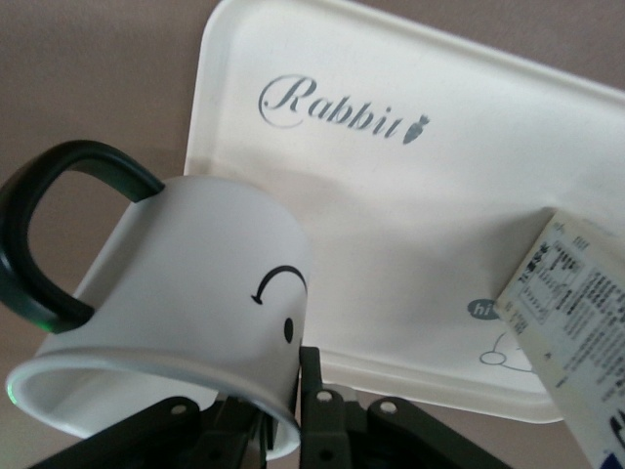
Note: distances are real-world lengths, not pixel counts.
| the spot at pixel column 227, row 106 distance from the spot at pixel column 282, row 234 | 7.8 cm |
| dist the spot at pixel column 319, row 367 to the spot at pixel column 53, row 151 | 11.2 cm |
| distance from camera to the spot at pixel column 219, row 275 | 12.3 cm |
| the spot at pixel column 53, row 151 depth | 10.7 cm |
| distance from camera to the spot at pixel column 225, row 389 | 10.7 cm |
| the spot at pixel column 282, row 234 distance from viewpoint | 16.2 cm |
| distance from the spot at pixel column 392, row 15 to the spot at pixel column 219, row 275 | 14.5 cm |
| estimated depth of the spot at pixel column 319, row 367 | 14.4 cm |
